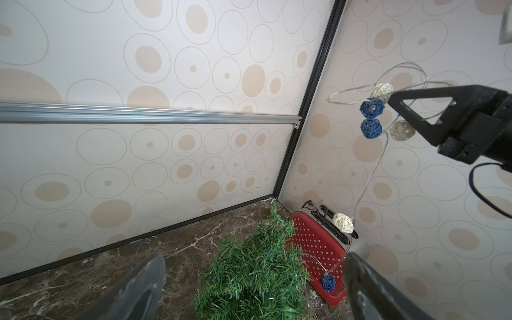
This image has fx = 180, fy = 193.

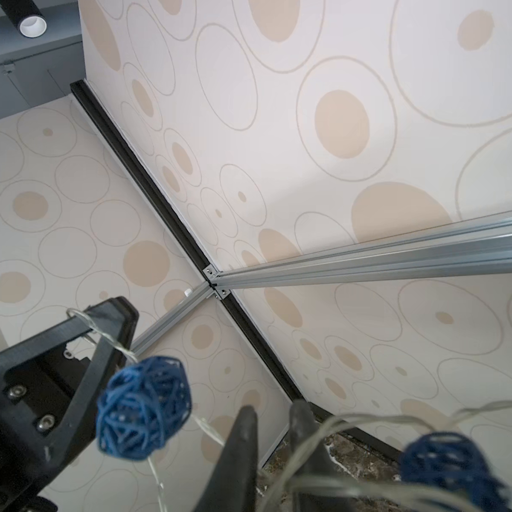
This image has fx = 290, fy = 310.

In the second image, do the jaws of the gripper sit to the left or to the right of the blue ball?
Right.
